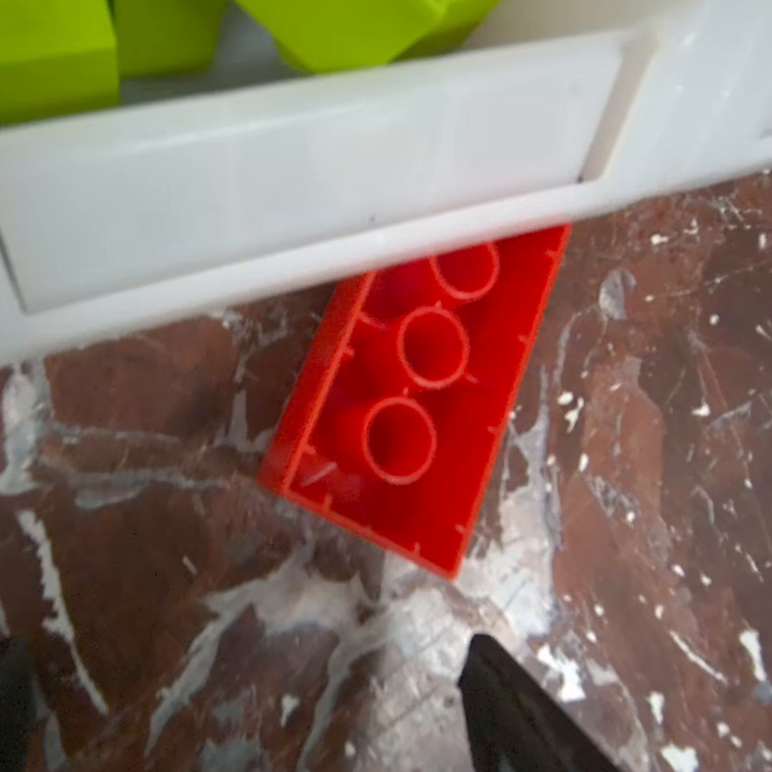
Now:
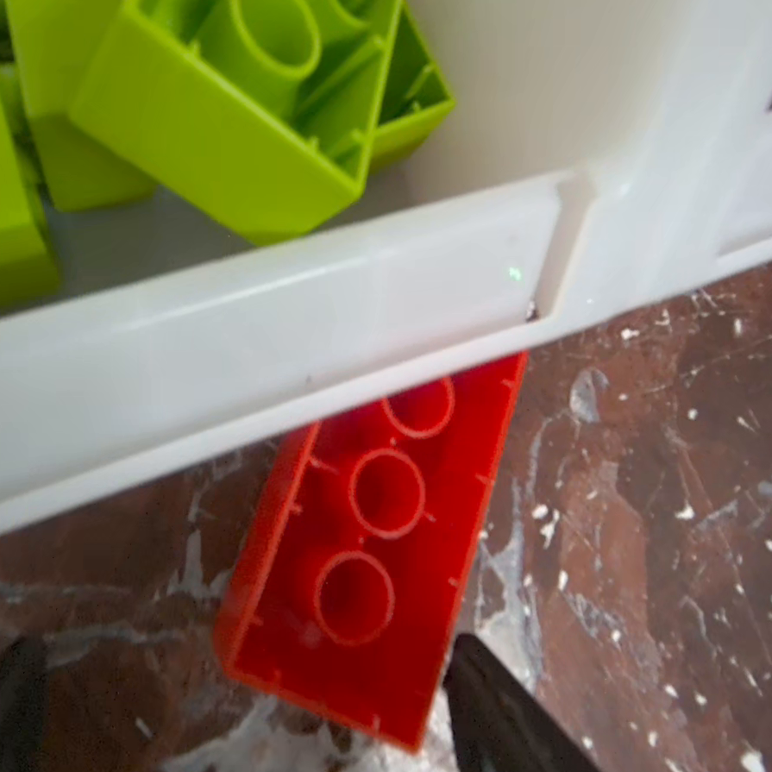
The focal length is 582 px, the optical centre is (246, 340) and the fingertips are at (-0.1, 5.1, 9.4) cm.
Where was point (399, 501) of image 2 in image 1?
[444, 356]
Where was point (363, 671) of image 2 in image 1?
[406, 506]
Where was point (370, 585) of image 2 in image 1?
[414, 431]
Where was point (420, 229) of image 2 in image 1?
[490, 68]
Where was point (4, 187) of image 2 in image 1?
[91, 10]
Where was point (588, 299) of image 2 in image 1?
[637, 167]
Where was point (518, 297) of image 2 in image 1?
[572, 157]
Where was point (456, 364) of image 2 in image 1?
[507, 221]
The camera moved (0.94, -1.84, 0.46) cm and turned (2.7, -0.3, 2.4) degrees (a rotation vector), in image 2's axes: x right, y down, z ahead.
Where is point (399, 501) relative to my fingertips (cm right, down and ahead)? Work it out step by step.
Match in image 1: (444, 356)
Lens distortion: small
Without the rotation = (444, 356) rotated by (-2.7, 0.3, -2.4) degrees = (449, 375)
Disparity in y = 375 − 501 = -126 px
Pixels from centre = 375 − 340 = 35 px
Depth = (focal length × move down − pixels from centre × move ahead) ÷ disparity = (582 × (-1.84) − 35 × 0.46) ÷ (-126) = (-1070.88 − 16.1) ÷ (-126) = -1086.98 ÷ (-126) = 8.6 cm
Right of the camera ≈ 2.3 cm
Down from the camera ≈ 2.2 cm
From the fingertips = (right, down, depth) − fingertips = (2.3, 2.2, 8.6) − (-0.1, 5.1, 9.4) = (2.4, -2.9, -0.8) cm
Between the fingers? no
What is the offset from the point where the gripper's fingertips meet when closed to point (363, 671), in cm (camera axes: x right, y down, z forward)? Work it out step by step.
Match in image 1: (406, 506)
Lens distortion: small
Without the rotation = (406, 506) rotated by (-2.7, 0.3, -2.4) degrees = (419, 529)
Disparity in y = 529 − 671 = -142 px
Pixels from centre = 529 − 340 = 189 px
Depth = (focal length × move down − pixels from centre × move ahead) ÷ disparity = (582 × (-1.84) − 189 × 0.46) ÷ (-142) = (-1070.88 − 86.94) ÷ (-142) = -1157.82 ÷ (-142) = 8.2 cm
Right of the camera ≈ 1.6 cm
Down from the camera ≈ 4.4 cm
From the fingertips = (right, down, depth) − fingertips = (1.6, 4.4, 8.2) − (-0.1, 5.1, 9.4) = (1.7, -0.7, -1.2) cm
Between the fingers? maybe
